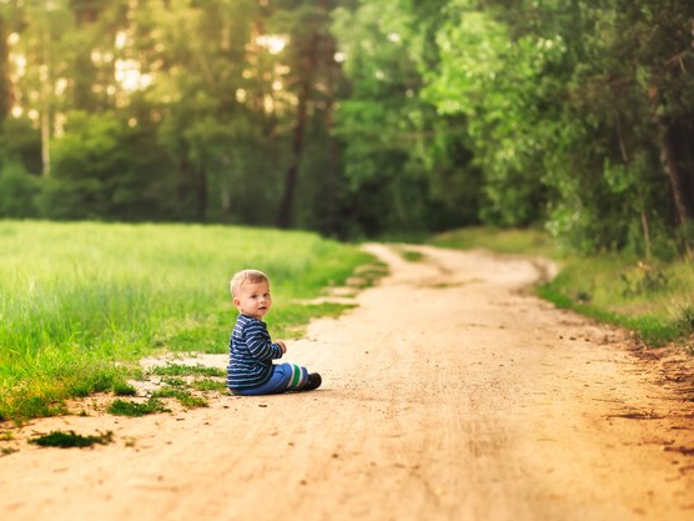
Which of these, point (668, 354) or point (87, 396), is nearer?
point (87, 396)

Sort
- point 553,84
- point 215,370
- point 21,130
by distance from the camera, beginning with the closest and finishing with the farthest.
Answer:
point 215,370, point 553,84, point 21,130

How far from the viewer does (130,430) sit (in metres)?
7.03

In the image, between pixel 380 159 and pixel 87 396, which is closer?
pixel 87 396

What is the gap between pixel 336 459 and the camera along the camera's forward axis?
618 cm

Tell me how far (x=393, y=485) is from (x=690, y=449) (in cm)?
249

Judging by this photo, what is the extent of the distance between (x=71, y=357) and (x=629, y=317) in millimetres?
9622

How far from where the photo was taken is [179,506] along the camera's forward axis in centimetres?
513

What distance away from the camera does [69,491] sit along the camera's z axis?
5.38m

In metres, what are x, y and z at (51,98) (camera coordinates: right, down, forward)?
(-18.03, -9.91, 54.35)

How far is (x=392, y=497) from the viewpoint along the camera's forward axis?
5376mm

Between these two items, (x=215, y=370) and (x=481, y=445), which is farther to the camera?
(x=215, y=370)

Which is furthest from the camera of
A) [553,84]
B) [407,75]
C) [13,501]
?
[407,75]

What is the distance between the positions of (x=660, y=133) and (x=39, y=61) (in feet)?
150

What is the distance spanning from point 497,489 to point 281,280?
17.2m

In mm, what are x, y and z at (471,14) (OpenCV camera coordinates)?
(3315, -6565, 23929)

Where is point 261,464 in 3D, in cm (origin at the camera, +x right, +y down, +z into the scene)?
(-58, 137, 601)

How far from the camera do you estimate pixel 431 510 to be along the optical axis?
518 cm

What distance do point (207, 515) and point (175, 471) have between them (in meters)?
0.86

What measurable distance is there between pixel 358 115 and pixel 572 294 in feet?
112

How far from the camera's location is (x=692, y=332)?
12.7 meters

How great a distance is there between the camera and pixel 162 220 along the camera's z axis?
59.9m

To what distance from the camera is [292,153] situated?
62.0 meters
